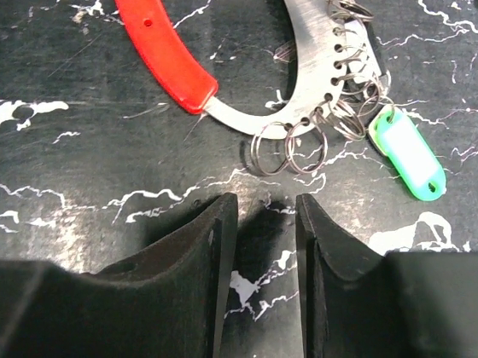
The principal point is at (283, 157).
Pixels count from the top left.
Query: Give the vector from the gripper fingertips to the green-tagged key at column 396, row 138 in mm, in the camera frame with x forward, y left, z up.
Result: (25, -61, 26)
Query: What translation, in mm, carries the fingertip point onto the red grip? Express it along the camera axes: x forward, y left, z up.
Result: (-1, 33, 51)
